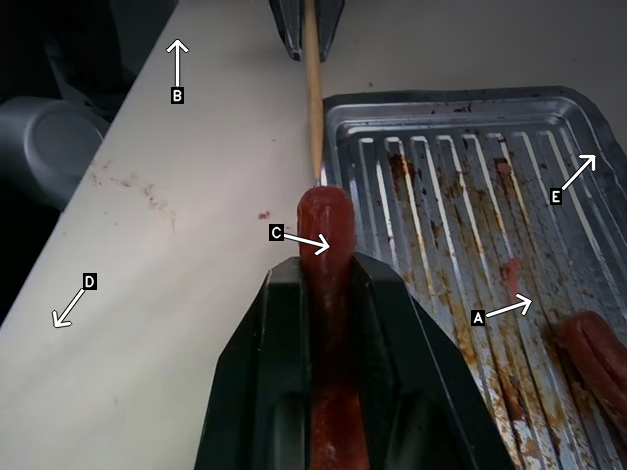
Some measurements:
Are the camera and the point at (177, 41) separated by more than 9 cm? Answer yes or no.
Yes
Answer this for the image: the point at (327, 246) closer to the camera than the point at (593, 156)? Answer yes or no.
Yes
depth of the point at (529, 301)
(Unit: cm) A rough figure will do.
16
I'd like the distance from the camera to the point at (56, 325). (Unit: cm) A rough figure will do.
15
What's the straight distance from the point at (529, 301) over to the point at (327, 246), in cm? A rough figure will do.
12
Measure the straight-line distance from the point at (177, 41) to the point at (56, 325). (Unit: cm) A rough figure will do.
16
